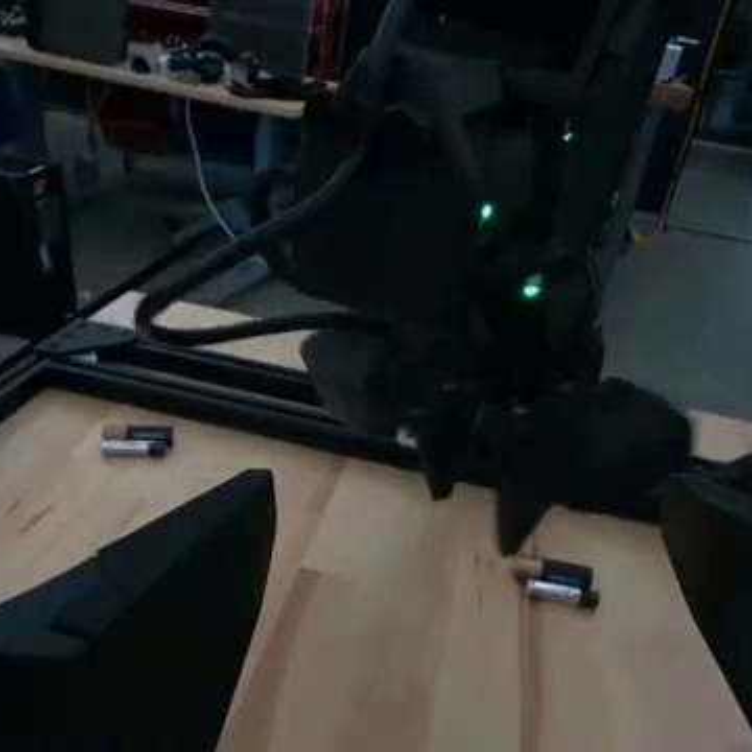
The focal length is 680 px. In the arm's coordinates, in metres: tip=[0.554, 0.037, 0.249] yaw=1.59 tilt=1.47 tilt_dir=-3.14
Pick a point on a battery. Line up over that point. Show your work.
Battery: pixel (115, 448)
Going straight down, the gripper lands: below the picture
Error right in the picture ~ -0.184 m
Error up in the picture ~ 0.312 m
Picture right, in the arm's axes = (cos(yaw), sin(yaw)) = (cos(1.59), sin(1.59)) = (-0.019, 1.000)
Picture up, in the arm's axes = (-sin(yaw), cos(yaw)) = (-1.000, -0.019)
Move = error right * picture right + error up * picture up = -0.184 * (-0.019, 1.000) + 0.312 * (-1.000, -0.019) = (-0.309, -0.190) m
Goal = tip + move = (0.554, 0.037) + (-0.309, -0.190) = (0.245, -0.153) m
Distance to move = sqrt((-0.309)**2 + (-0.190)**2) = 0.363 m
Lined up before the move (within 0.02 m)? 0.363 >= 0.02, so no
